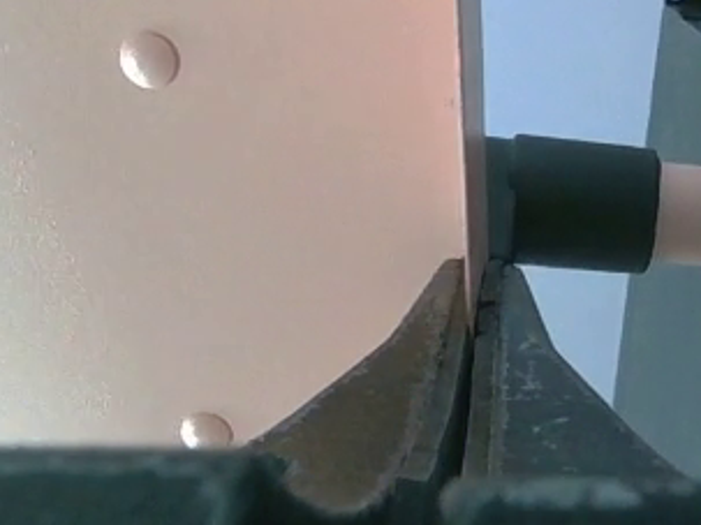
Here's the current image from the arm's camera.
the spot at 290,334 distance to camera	164 mm.
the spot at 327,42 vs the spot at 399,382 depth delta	47 mm.
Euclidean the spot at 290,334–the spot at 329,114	37 mm.
